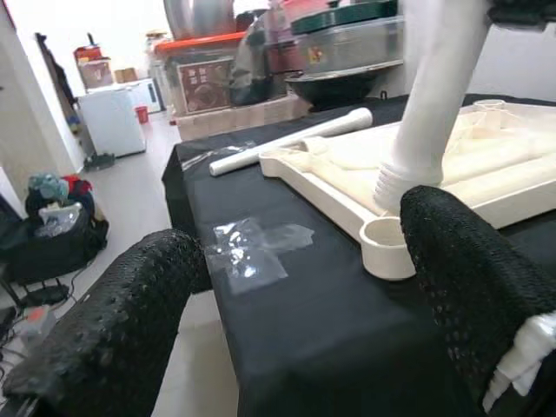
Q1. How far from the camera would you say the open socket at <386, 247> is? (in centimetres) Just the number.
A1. 29.8

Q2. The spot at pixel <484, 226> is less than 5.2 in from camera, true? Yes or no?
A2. Yes

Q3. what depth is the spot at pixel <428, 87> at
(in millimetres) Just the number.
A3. 254

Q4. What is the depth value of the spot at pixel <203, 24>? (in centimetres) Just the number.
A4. 141.1

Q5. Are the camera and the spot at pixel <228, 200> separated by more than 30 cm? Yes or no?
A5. Yes

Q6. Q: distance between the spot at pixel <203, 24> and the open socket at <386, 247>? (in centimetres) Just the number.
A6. 140.7

